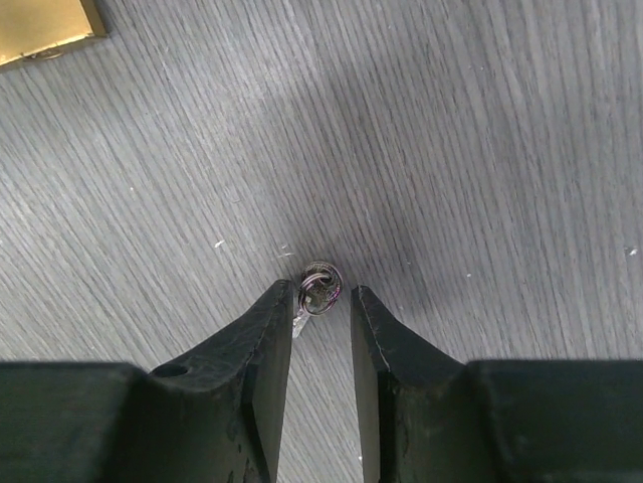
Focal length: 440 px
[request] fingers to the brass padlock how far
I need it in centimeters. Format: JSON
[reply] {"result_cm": 11.3}
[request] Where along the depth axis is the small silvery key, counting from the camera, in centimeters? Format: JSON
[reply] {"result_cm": 15.1}
